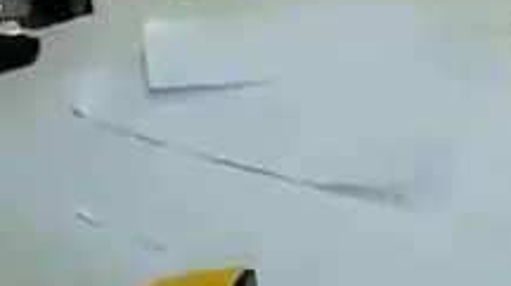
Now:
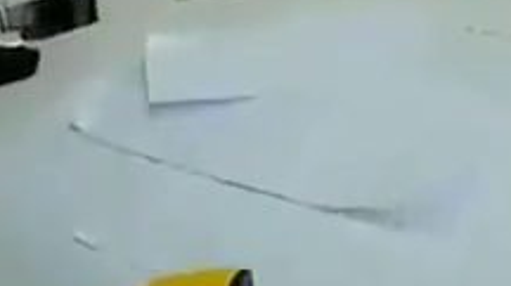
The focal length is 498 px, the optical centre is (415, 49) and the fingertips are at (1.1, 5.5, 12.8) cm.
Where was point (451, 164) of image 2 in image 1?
[443, 148]
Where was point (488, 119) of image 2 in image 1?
[479, 107]
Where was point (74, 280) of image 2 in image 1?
[78, 256]
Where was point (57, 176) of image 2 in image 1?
[61, 157]
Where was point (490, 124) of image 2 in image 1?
[481, 111]
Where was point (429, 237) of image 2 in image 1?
[422, 217]
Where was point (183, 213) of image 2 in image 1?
[183, 192]
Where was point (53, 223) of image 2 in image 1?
[57, 202]
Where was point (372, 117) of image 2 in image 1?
[367, 103]
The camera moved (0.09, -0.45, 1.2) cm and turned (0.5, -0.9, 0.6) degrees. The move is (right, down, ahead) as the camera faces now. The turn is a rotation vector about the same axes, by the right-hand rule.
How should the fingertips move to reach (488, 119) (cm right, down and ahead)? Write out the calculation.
In image 1: (479, 107)
Lens distortion: small
With the camera's turn undone = (479, 107) rotated by (-0.5, 0.9, -0.6) degrees = (488, 111)
Shift in y = 111 - 119 = -8 px, too small to triangulate
Depth ≈ 32.8 cm
Right of the camera = (x - centre x) × depth / focal length = (488 - 415) × 32.8 / 498 = 4.8 cm
Down from the camera = (y - centre y) × depth / focal length = (119 - 49) × 32.8 / 498 = 4.6 cm
From the fingertips = (right, down, depth) - fingertips = (4.8, 4.6, 32.8) - (1.1, 5.5, 12.8) = (3.7, -0.9, 20.0) cm
Would closing now pinch that exact spot? no
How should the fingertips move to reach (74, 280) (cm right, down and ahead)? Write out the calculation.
In image 1: (78, 256)
Lens distortion: too large to triangulate
Depth ≈ 16.8 cm
Right of the camera ≈ -15.4 cm
Down from the camera ≈ 10.5 cm
From the fingertips = (right, down, depth) - fingertips = (-15.4, 10.5, 16.8) - (1.1, 5.5, 12.8) = (-16.5, 5.0, 4.0) cm
Would closing now pinch that exact spot? no
